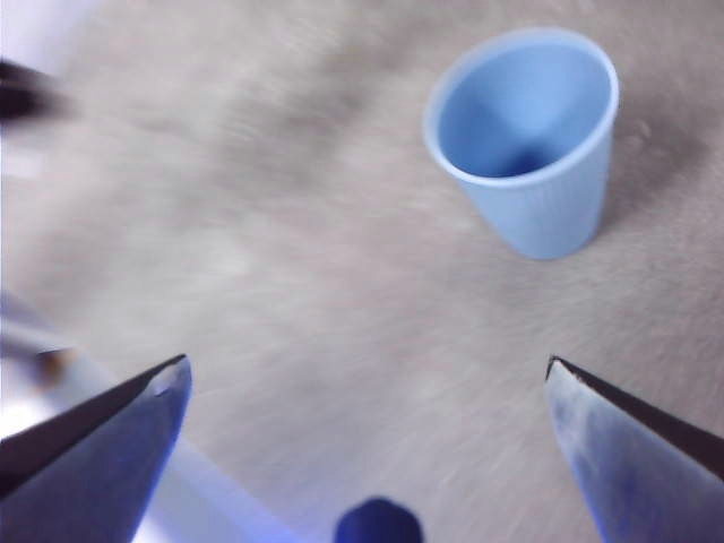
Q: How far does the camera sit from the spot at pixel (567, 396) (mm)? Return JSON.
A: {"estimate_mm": 120}
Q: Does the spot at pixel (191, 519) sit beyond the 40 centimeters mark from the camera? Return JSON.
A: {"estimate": false}
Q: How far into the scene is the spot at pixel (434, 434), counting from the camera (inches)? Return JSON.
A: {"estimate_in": 11.3}
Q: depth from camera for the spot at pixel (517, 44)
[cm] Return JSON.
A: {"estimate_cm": 24.1}
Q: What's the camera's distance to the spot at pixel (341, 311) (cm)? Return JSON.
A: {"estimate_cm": 34.7}
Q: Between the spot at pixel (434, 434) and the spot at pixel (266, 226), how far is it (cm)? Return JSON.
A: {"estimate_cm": 21.4}
